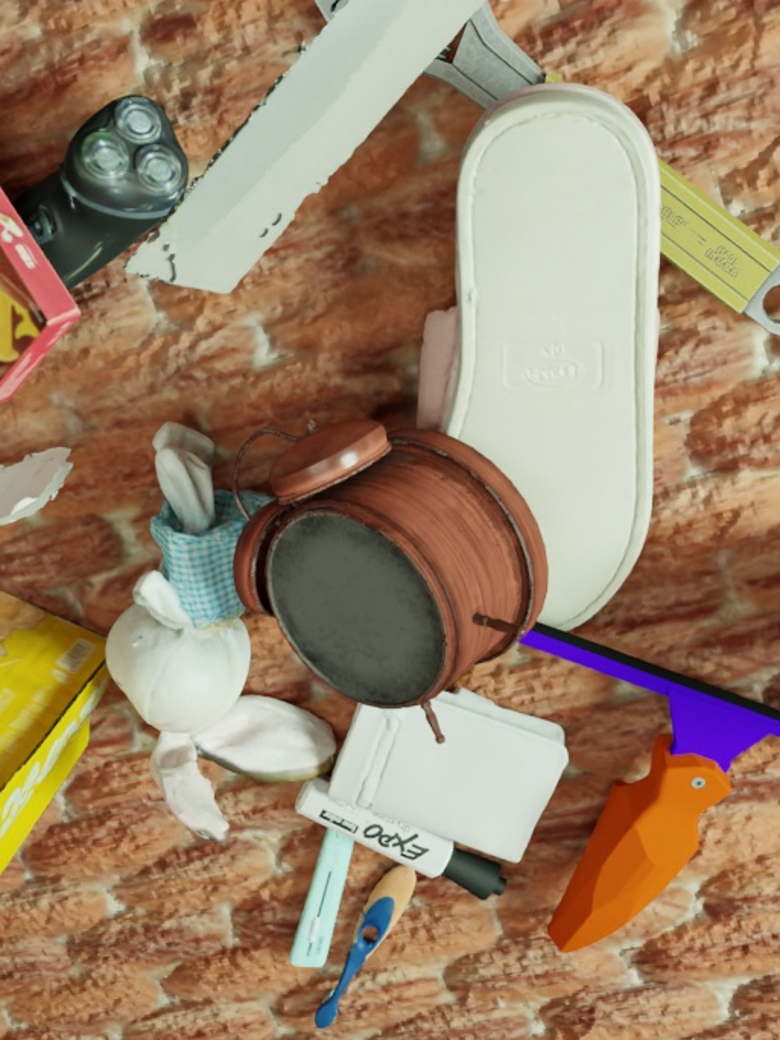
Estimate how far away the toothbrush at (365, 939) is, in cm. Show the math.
Edges: (409, 867), (315, 1023)
True size parallel to the image plane ≈ 10.8 cm
Size in the image = √((409 - 315)² + (1023 - 867)²) = 182 px
Focal length ≈ 1400 px
Depth = focal length · true size / size in the image = 1400 · 10.8 / 182 = 83.1 cm
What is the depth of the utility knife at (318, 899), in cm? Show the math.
Edges: (340, 832), (305, 967)
True size parallel to the image plane ≈ 8.1 cm
Size in the image = √((340 - 305)² + (967 - 832)²) = 139 px
Depth = focal length · true size / size in the image = 1400 · 8.1 / 139 = 81.6 cm
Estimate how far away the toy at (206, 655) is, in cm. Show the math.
Edges: (163, 423), (302, 781)
True size parallel to the image plane ≈ 19.6 cm
Size in the image = √((302 - 163)² + (781 - 423)²) = 384 px
Depth = focal length · true size / size in the image = 1400 · 19.6 / 384 = 71.5 cm
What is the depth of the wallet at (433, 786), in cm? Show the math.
Edges: (349, 728), (550, 800)
True size parallel to the image plane ≈ 11.4 cm
Size in the image = √((550 - 349)² + (800 - 728)²) = 214 px
Depth = focal length · true size / size in the image = 1400 · 11.4 / 214 = 74.6 cm
